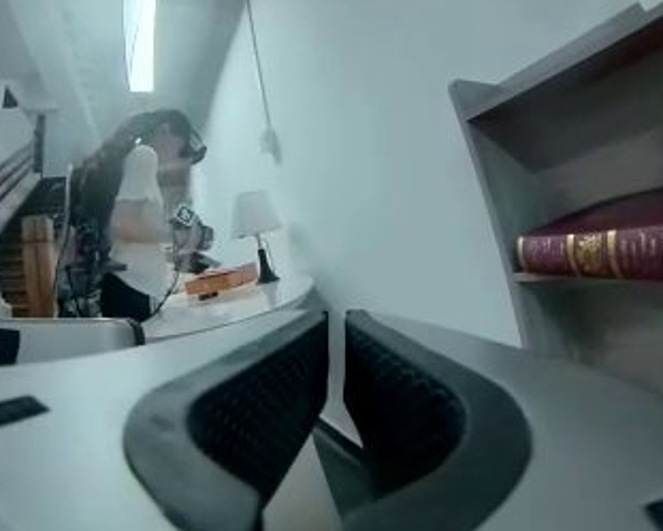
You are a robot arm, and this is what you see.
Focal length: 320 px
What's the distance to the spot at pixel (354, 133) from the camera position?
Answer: Looks like 82.9 cm.
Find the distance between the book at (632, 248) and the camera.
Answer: I'd estimate 20.8 cm.
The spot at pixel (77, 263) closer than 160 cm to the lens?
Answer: yes
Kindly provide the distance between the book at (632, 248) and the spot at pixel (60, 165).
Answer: ~577.1 cm
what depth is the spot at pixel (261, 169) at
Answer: Its depth is about 148.7 cm.
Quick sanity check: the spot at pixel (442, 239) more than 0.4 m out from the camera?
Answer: yes
